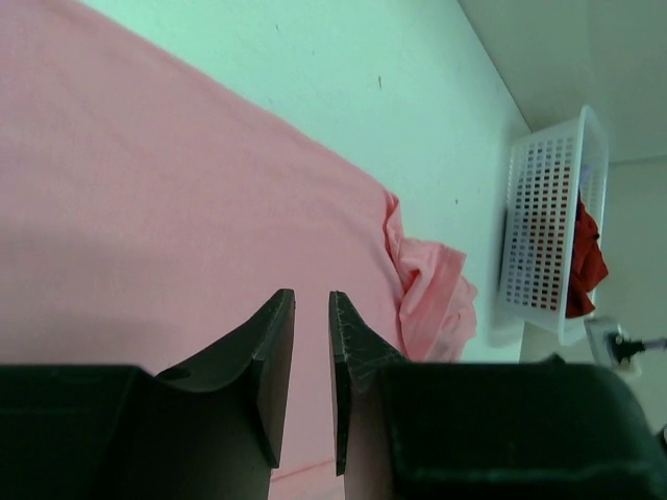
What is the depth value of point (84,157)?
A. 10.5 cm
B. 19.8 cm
B
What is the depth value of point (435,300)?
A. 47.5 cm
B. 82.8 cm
A
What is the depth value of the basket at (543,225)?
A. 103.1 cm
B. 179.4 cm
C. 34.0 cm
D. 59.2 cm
D
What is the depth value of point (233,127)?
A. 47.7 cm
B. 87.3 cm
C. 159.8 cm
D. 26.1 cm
D
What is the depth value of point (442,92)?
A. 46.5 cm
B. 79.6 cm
A
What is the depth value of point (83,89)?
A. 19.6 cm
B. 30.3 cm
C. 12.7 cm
A
